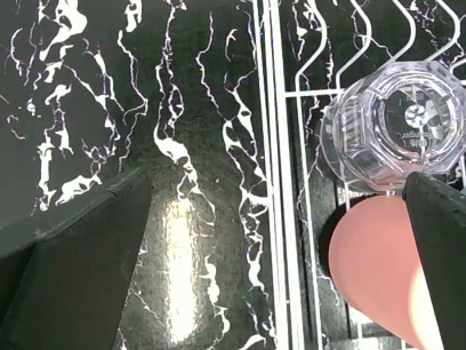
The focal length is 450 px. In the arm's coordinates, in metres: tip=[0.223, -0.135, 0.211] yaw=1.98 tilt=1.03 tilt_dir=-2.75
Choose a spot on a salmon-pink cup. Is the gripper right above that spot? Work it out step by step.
Salmon-pink cup: pixel (378, 277)
Where the gripper would land: (273, 192)
Gap right in the image ≈ 0.053 m
Gap up in the image ≈ -0.045 m
Image right, in the arm's axes = (cos(yaw), sin(yaw)) = (cos(1.98), sin(1.98)) = (-0.398, 0.917)
Image up, in the arm's axes = (-sin(yaw), cos(yaw)) = (-0.917, -0.398)
Move = gap right × image right + gap up × image up = 0.053 × (-0.398, 0.917) + (-0.045) × (-0.917, -0.398) = (0.020, 0.067) m
Goal = tip + move = (0.223, -0.135) + (0.020, 0.067) = (0.243, -0.068) m
Length of the move = √(0.020² + 0.067²) = 0.070 m
Lined up (within 0.02 m)? 0.070 ≥ 0.02, so no
